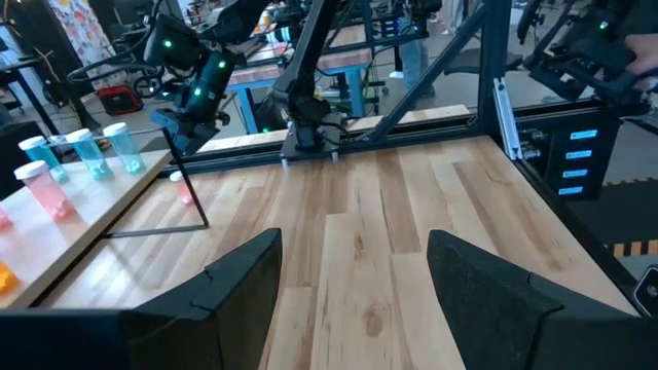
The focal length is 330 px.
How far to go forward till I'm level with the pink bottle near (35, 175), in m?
Approx. 0.225m
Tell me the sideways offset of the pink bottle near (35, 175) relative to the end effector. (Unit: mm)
315mm to the left
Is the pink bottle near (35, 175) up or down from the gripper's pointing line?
Down
